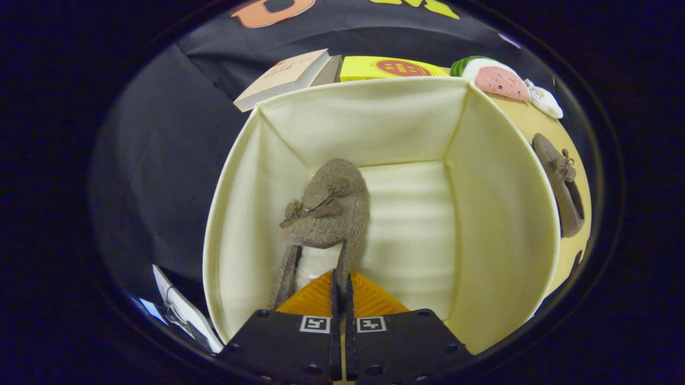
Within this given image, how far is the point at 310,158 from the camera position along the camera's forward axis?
0.195 metres

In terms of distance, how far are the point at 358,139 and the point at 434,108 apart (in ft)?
0.278

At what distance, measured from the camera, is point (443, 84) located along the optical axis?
0.086 m

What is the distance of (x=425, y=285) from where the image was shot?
15.3cm

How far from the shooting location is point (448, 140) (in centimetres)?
15.8

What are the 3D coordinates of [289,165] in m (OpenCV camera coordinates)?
(-0.062, -0.037, 0.175)

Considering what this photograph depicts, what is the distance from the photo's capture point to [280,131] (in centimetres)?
15.0

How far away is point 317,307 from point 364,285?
4.2cm

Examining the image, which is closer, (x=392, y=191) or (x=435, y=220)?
(x=435, y=220)

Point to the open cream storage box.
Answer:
(497, 214)

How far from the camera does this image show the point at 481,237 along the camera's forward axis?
4.62 inches

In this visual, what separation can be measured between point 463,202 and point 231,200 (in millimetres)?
216

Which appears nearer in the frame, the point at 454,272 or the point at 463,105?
the point at 463,105

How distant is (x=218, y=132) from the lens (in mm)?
550

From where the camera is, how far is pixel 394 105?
11.8 cm

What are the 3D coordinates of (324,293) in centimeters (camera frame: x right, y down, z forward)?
(-1.5, 7.6, 9.7)

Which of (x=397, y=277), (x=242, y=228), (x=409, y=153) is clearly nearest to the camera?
(x=242, y=228)

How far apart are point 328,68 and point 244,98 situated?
20.7 cm
